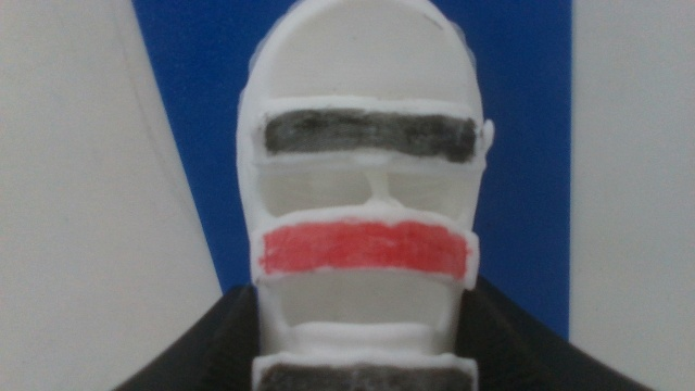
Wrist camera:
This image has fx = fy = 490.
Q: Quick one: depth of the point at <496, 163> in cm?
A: 14.6 cm
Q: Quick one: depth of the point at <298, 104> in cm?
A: 9.5 cm
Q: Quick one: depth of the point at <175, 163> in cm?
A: 13.5 cm
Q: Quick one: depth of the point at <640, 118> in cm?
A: 14.6 cm
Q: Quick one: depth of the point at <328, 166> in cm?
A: 9.6 cm
